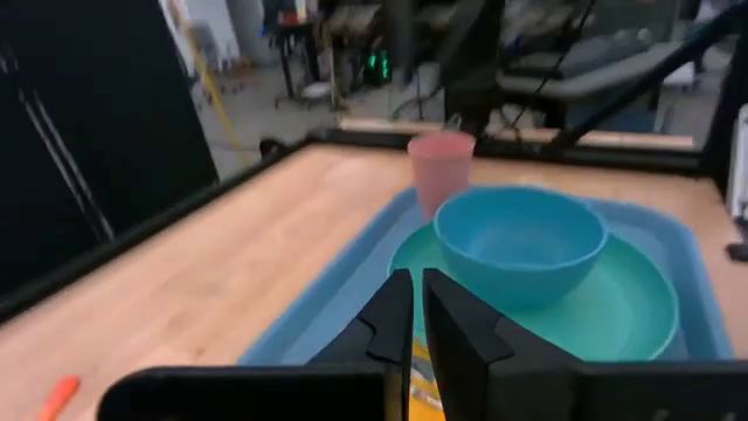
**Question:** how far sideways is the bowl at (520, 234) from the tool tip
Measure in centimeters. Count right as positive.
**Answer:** 14.1

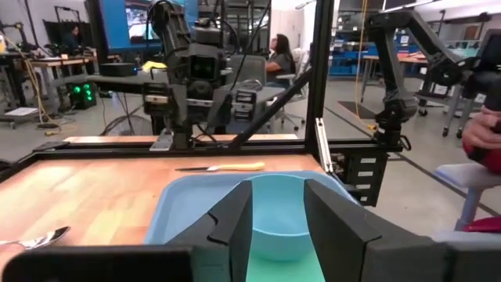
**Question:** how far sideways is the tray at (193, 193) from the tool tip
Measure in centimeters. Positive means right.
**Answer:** -13.3

